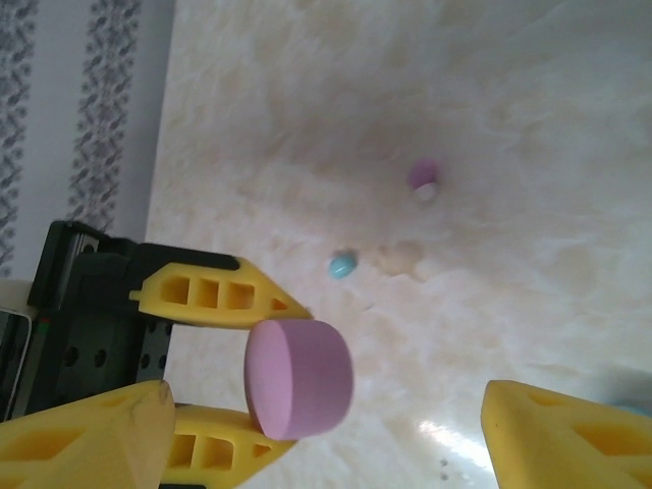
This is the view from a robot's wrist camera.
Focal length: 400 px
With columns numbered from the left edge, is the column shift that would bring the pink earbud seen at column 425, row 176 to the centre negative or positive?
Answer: negative
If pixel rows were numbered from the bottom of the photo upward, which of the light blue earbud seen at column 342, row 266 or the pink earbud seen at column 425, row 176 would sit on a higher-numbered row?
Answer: the pink earbud
